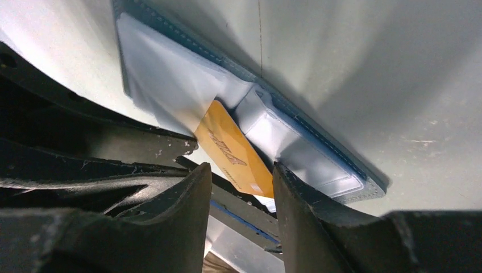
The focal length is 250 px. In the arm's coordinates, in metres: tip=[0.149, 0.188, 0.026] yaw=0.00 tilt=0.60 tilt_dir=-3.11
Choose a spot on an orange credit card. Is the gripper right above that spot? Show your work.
Orange credit card: at (223, 141)
Where the gripper would land: (246, 160)
Error right in the picture ≈ -0.017 m
Error up in the picture ≈ 0.006 m
Picture right, in the arm's axes = (cos(yaw), sin(yaw)) = (cos(0.00), sin(0.00)) = (1.000, 0.000)
Picture up, in the arm's axes = (-sin(yaw), cos(yaw)) = (0.000, 1.000)
Move = error right * picture right + error up * picture up = -0.017 * (1.000, 0.000) + 0.006 * (0.000, 1.000) = (-0.017, 0.006) m
Goal = tip + move = (0.149, 0.188) + (-0.017, 0.006) = (0.132, 0.194) m
Distance to move = sqrt((-0.017)^2 + 0.006^2) = 0.018 m
Lined up (within 0.02 m)? 0.018 < 0.02, so yes
